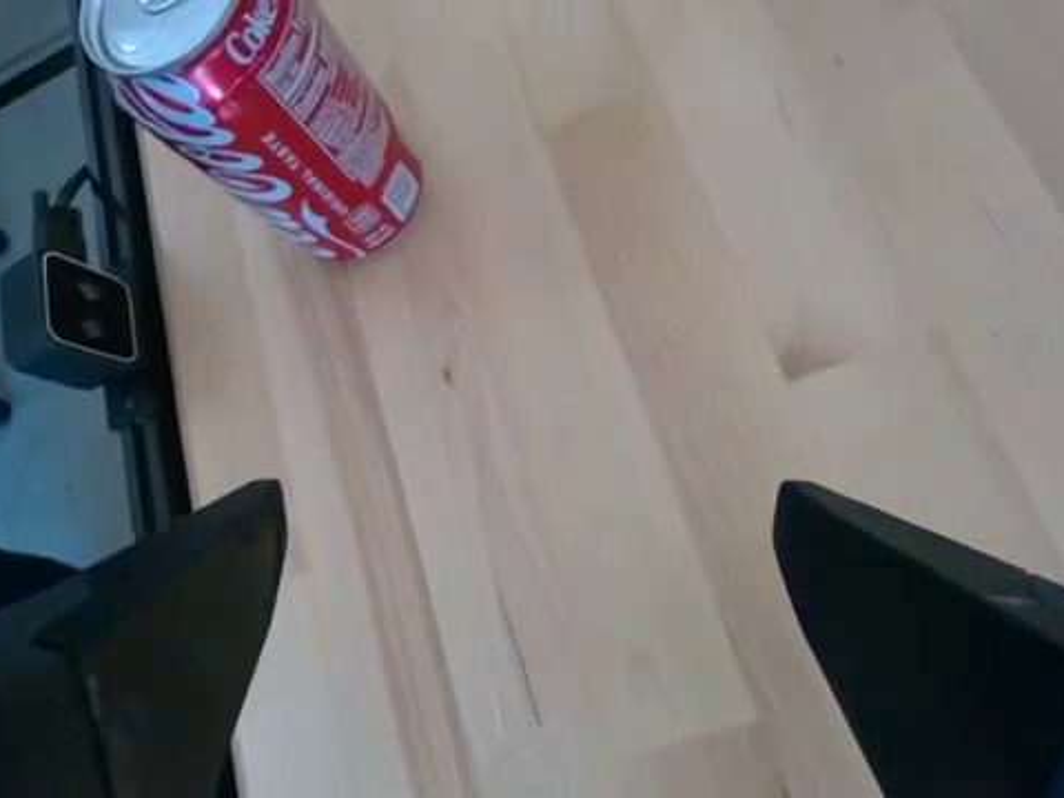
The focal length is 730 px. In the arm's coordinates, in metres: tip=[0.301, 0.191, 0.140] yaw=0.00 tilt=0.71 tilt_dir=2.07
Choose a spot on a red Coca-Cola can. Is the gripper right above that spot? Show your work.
Red Coca-Cola can: at (242, 85)
Going straight down, the gripper lands at: (671, 557)
Gap right in the picture ≈ -0.094 m
Gap up in the picture ≈ 0.127 m
Picture right, in the arm's axes = (cos(yaw), sin(yaw)) = (cos(0.00), sin(0.00)) = (1.000, 0.000)
Picture up, in the arm's axes = (-sin(yaw), cos(yaw)) = (0.000, 1.000)
Move = gap right × picture right + gap up × picture up = -0.094 × (1.000, 0.000) + 0.127 × (0.000, 1.000) = (-0.094, 0.127) m
New position = tip + move = (0.301, 0.191) + (-0.094, 0.127) = (0.207, 0.318) m
Distance to move = √((-0.094)² + 0.127²) = 0.158 m
Lined up (within 0.02 m)? 0.158 ≥ 0.02, so no
